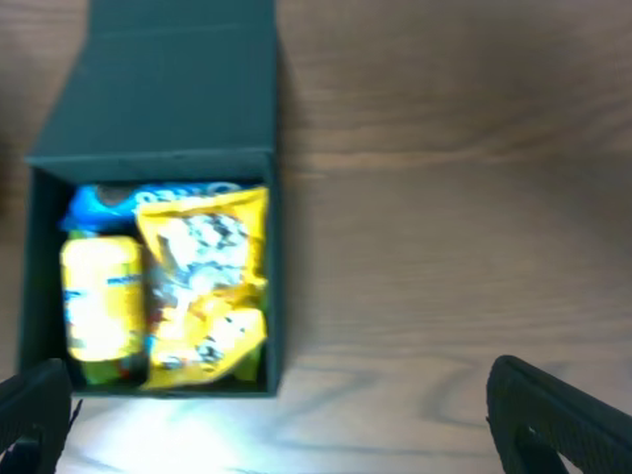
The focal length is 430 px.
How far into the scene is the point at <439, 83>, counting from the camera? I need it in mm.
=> Looks like 422 millimetres.
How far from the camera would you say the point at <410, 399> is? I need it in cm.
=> I'd estimate 37.6 centimetres.
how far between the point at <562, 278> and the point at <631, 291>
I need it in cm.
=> approx 5.6 centimetres
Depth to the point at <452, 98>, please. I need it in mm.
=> Close to 420 millimetres.
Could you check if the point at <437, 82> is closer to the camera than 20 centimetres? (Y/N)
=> N
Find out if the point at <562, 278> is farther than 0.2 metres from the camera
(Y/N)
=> Y
